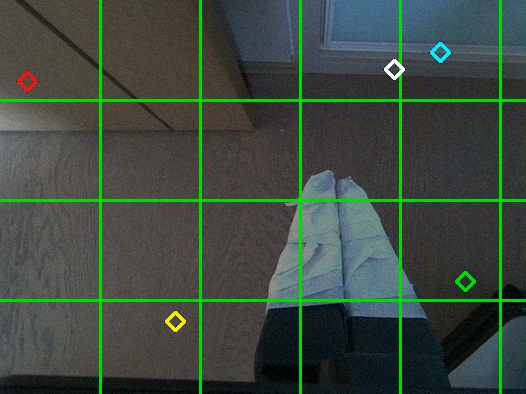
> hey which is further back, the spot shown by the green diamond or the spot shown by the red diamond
The spot shown by the green diamond
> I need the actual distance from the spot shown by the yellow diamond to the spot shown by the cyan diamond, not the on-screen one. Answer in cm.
68.1 centimeters
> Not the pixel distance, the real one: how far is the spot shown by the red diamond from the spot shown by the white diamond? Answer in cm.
59.8 centimeters
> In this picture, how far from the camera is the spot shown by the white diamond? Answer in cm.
67.3 centimeters
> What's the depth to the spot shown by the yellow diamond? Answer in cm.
65.7 centimeters
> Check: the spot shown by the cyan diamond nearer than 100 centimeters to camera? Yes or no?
Yes
